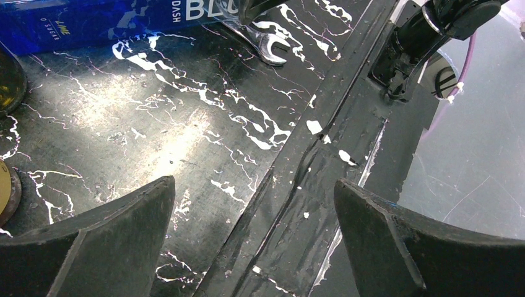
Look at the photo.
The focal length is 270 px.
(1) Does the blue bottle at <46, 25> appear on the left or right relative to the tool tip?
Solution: left
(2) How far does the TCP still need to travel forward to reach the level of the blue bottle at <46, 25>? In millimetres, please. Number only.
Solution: 160
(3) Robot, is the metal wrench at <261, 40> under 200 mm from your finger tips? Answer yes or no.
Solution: No
